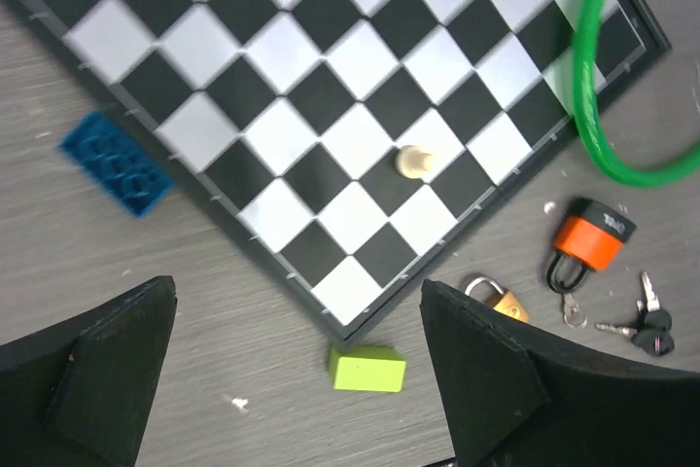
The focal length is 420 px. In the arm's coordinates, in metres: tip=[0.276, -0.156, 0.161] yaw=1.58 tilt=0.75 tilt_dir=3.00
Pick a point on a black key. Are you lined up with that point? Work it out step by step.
Black key: pixel (651, 340)
Spot straight below the gripper: (270, 237)
Gap right in the picture ≈ 0.316 m
Gap up in the picture ≈ -0.093 m
Picture right, in the arm's axes = (cos(yaw), sin(yaw)) = (cos(1.58), sin(1.58)) = (-0.009, 1.000)
Picture up, in the arm's axes = (-sin(yaw), cos(yaw)) = (-1.000, -0.009)
Move = gap right × picture right + gap up × picture up = 0.316 × (-0.009, 1.000) + (-0.093) × (-1.000, -0.009) = (0.090, 0.317) m
Target = tip + move = (0.276, -0.156) + (0.090, 0.317) = (0.366, 0.161) m
Distance to move = √(0.090² + 0.317²) = 0.330 m
Lined up (within 0.02 m)? 0.330 ≥ 0.02, so no
